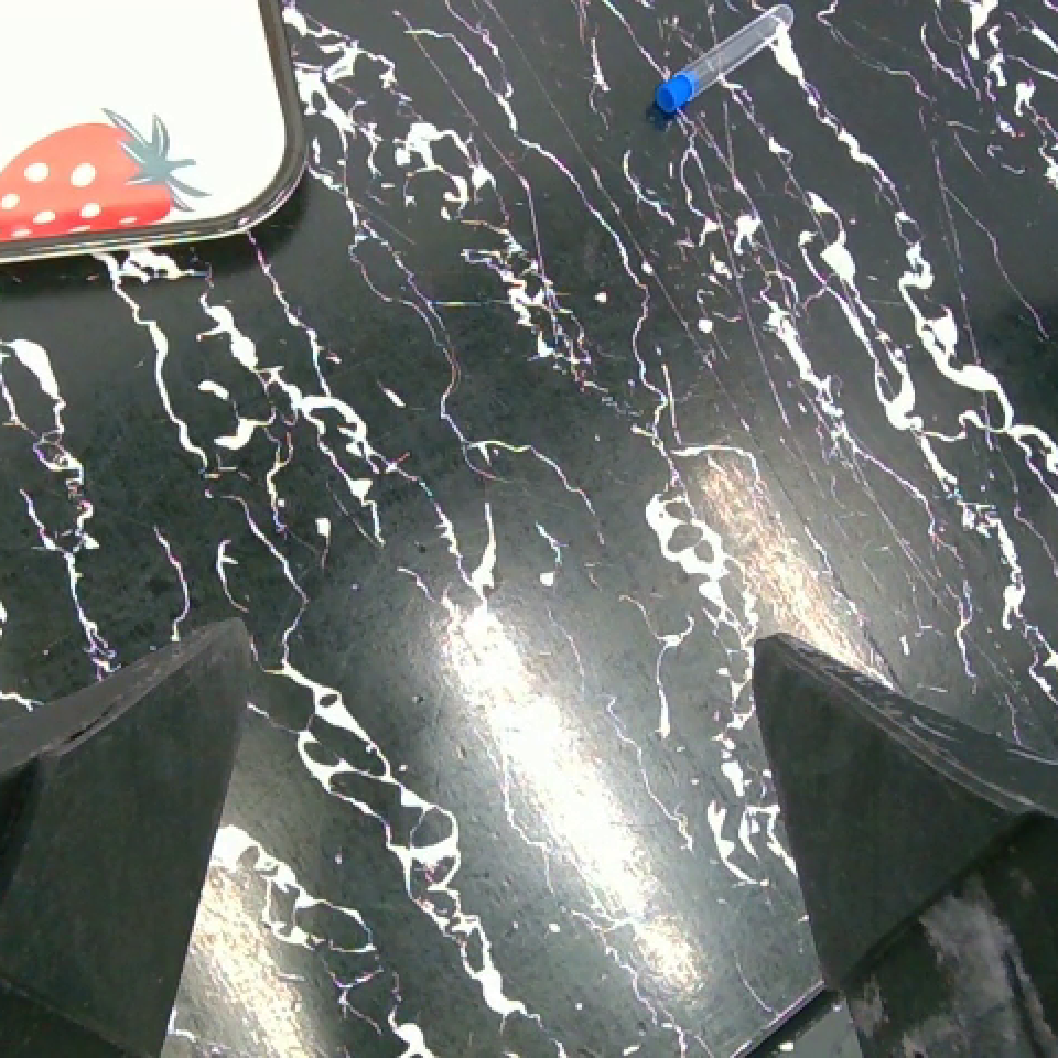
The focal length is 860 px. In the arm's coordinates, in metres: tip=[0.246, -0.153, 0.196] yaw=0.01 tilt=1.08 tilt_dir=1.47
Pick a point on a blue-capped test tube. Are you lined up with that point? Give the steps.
Blue-capped test tube: at (717, 65)
Spot straight below the gripper: (406, 685)
Offset right in the image ≈ 0.134 m
Offset up in the image ≈ 0.293 m
Image right, in the arm's axes = (cos(yaw), sin(yaw)) = (cos(0.01), sin(0.01)) = (1.000, 0.010)
Image up, in the arm's axes = (-sin(yaw), cos(yaw)) = (-0.010, 1.000)
Move = offset right * image right + offset up * image up = 0.134 * (1.000, 0.010) + 0.293 * (-0.010, 1.000) = (0.131, 0.294) m
New position = tip + move = (0.246, -0.153) + (0.131, 0.294) = (0.377, 0.141) m
Length of the move = sqrt(0.131^2 + 0.294^2) = 0.322 m
Lined up (within 0.02 m)? 0.322 >= 0.02, so no
